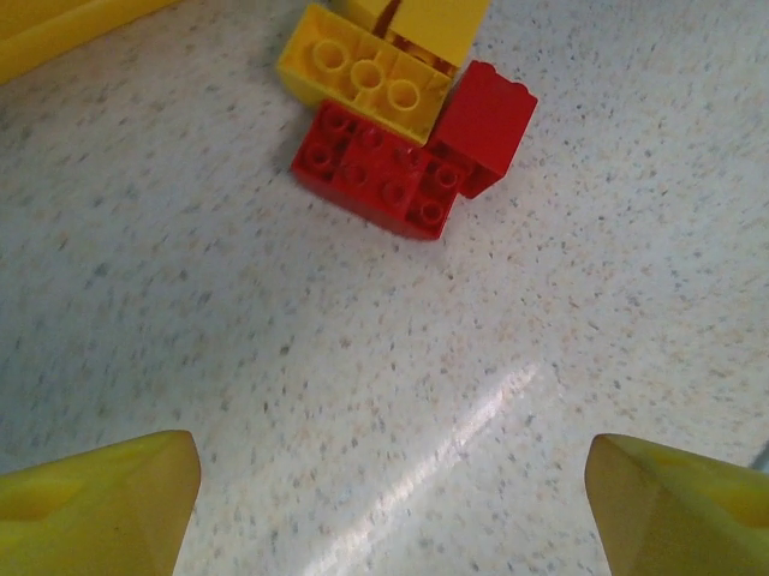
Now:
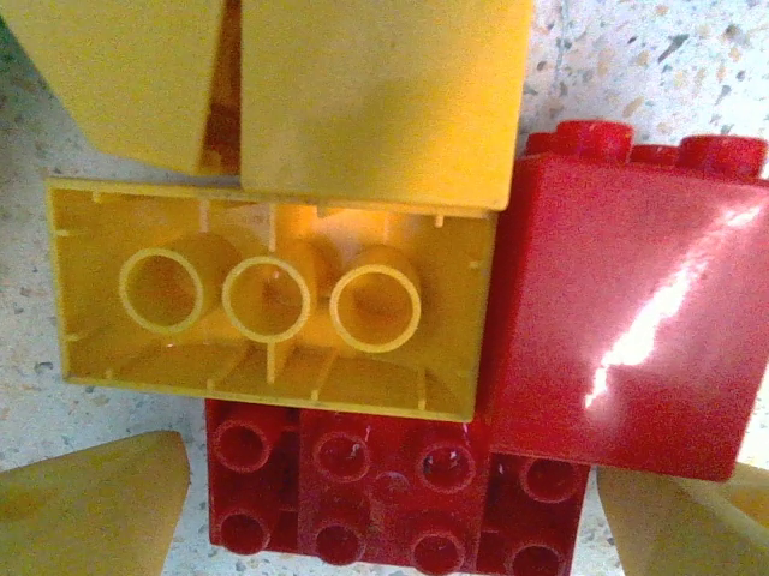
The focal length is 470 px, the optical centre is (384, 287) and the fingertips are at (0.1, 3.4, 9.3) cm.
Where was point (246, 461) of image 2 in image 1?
[333, 127]
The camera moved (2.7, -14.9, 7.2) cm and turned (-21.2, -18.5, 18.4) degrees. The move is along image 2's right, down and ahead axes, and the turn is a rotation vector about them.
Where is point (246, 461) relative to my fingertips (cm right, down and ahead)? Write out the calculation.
Same point in image 1: (333, 127)
Lens distortion: small
With the camera's turn undone = (333, 127) rotated by (21.2, 18.5, -18.4) degrees = (399, -99)
Disparity in y = -99 - 461 = -560 px
Pixels from centre = -99 - 287 = -386 px
Depth = (focal length * move down - pixels from centre * move ahead) / disparity = (470 * (-14.9) - (-386) * 7.2) / (-560) = (-7003 - (-2779.2)) / (-560) = -4223.8 / (-560) = 7.5 cm
Right of the camera = (x - centre x) * depth / focal length = (246 - 384) * 7.5 / 470 = -2.2 cm
Down from the camera = (y - centre y) * depth / focal length = (461 - 287) * 7.5 / 470 = 2.8 cm
Offset = (right, down, depth) - fingertips = (-2.2, 2.8, 7.5) - (0.1, 3.4, 9.3) = (-2.3, -0.6, -1.8) cm
Would the fingertips close on that exact spot? maybe
